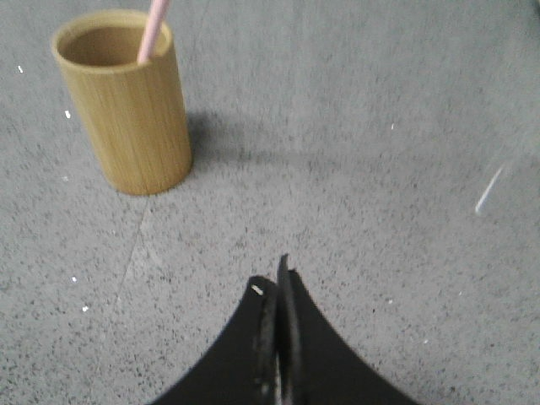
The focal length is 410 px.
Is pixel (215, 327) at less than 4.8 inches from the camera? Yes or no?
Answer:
no
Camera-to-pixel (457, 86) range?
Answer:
about 18.7 inches
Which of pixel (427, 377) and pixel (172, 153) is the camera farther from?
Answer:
pixel (172, 153)
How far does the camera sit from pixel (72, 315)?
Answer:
about 11.7 inches
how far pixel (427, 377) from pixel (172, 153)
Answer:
about 9.8 inches
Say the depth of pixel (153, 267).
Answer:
about 12.7 inches
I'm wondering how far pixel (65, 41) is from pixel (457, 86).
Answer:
about 15.8 inches
